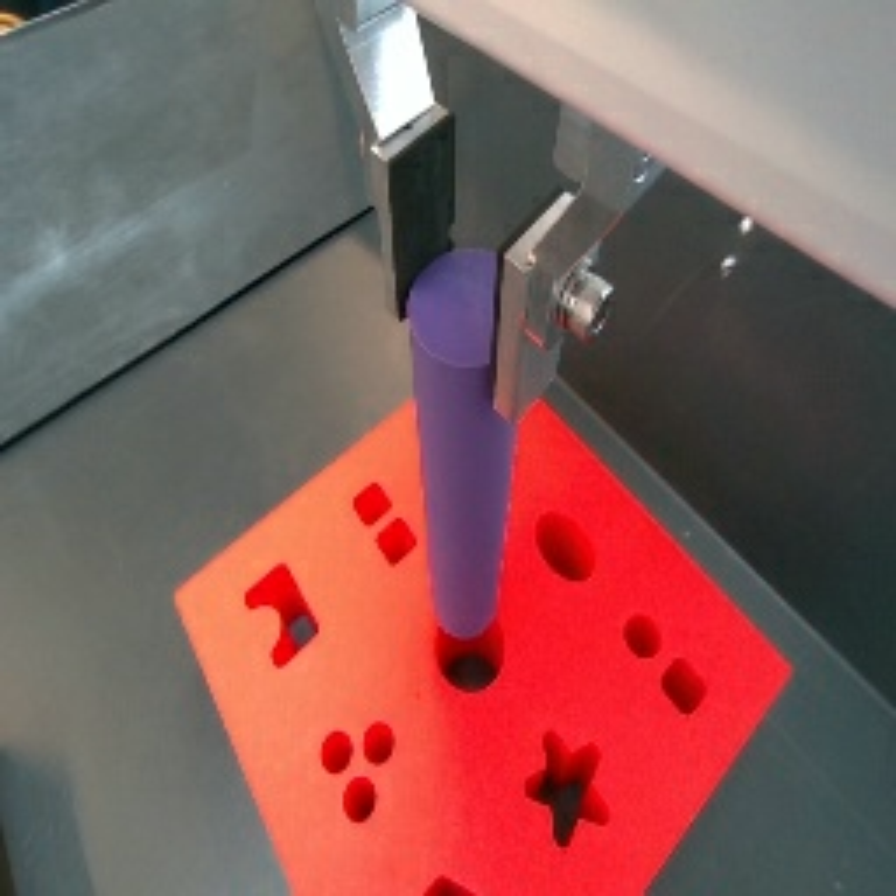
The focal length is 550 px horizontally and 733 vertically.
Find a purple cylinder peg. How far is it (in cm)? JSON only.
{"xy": [463, 442], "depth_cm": 16.0}
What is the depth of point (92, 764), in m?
0.30
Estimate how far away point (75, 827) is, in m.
0.29
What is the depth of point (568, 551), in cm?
32.2
